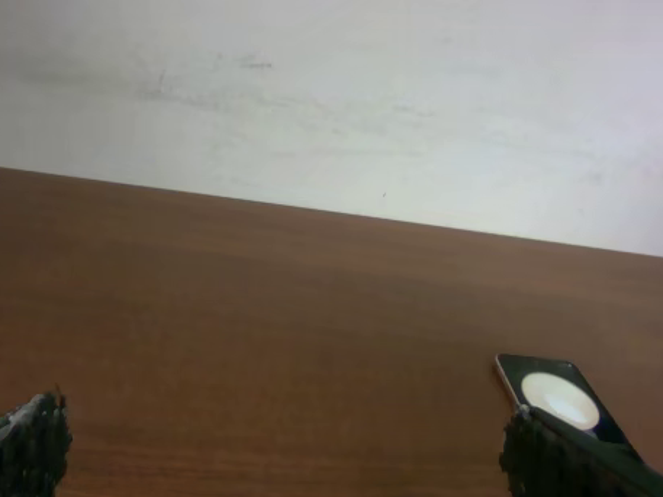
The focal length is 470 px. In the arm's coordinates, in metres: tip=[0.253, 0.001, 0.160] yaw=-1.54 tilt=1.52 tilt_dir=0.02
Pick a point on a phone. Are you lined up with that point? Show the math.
Phone: at (562, 402)
Where the gripper would land if lowered straight down: below the image
Gap right in the image ≈ 0.228 m
Gap up in the image ≈ 0.193 m
Image right, in the arm's axes = (cos(yaw), sin(yaw)) = (cos(-1.54), sin(-1.54)) = (0.031, -1.000)
Image up, in the arm's axes = (-sin(yaw), cos(yaw)) = (1.000, 0.031)
Move = gap right × image right + gap up × image up = 0.228 × (0.031, -1.000) + 0.193 × (1.000, 0.031) = (0.200, -0.222) m
Target = tip + move = (0.253, 0.001) + (0.200, -0.222) = (0.453, -0.221) m
Distance to move = √(0.200² + (-0.222)²) = 0.299 m
Lined up (within 0.02 m)? 0.299 ≥ 0.02, so no
